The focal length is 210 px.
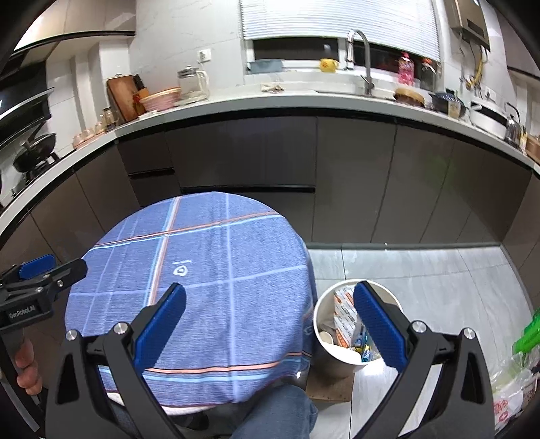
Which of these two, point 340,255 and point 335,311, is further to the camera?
point 340,255

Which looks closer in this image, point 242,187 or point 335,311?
point 335,311

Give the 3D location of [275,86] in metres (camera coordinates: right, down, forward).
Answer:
(0.024, -0.798, 1.019)

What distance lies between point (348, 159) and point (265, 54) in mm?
971

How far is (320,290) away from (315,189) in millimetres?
465

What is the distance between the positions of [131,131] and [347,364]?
47.52 inches

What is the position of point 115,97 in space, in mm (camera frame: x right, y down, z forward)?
(-1040, -846, 894)

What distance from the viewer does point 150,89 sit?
3.642 feet

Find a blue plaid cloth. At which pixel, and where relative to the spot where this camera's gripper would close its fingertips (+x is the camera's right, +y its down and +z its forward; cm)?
(209, 270), offset (-11.1, 4.6, 22.5)

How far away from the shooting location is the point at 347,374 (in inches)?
16.11

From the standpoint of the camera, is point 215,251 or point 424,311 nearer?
point 215,251

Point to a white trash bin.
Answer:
(324, 341)

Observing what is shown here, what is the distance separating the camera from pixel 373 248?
3.491 feet

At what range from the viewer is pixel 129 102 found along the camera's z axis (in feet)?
3.289

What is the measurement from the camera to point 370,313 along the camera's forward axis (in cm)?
8.8

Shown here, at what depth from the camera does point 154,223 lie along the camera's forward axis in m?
0.480

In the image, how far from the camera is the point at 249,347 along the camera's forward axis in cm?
23.7

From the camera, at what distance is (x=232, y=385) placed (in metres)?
0.191

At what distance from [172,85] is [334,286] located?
5.068 ft

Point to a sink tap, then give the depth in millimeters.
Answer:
(368, 62), 827 millimeters
